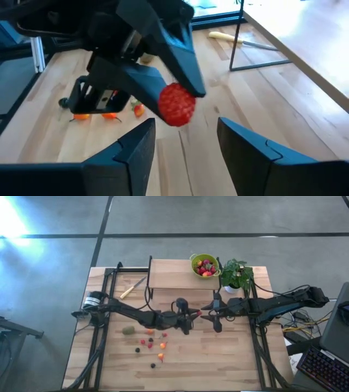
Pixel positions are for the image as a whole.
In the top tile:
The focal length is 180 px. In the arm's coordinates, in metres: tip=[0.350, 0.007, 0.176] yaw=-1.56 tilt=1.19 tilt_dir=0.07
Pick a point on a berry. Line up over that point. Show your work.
Berry: pixel (175, 103)
Going straight down, the gripper lands at: (190, 127)
Gap right in the picture ≈ -0.006 m
Gap up in the picture ≈ -0.001 m
Picture right, in the arm's axes = (cos(yaw), sin(yaw)) = (cos(-1.56), sin(-1.56)) = (0.011, -1.000)
Picture up, in the arm's axes = (-sin(yaw), cos(yaw)) = (1.000, 0.011)
Move = gap right · picture right + gap up · picture up = -0.006 · (0.011, -1.000) + (-0.001) · (1.000, 0.011) = (-0.001, 0.006) m
Goal = tip + move = (0.350, 0.007) + (-0.001, 0.006) = (0.349, 0.013) m
Distance to move = √((-0.001)² + 0.006²) = 0.006 m
Already lined up (within 0.02 m)? 0.006 < 0.02, so yes
